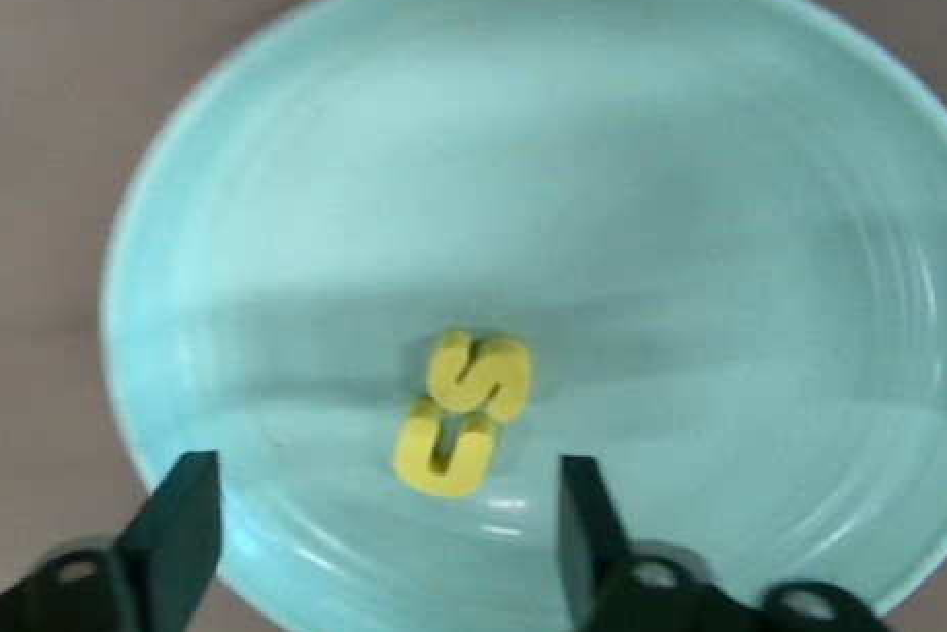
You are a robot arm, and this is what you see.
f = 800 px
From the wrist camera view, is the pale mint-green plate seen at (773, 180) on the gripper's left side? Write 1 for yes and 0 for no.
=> 0
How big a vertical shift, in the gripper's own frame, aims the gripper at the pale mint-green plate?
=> 6.3cm up
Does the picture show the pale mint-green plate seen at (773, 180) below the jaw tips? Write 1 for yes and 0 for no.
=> 0
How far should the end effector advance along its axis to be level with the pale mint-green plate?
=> 1.5cm
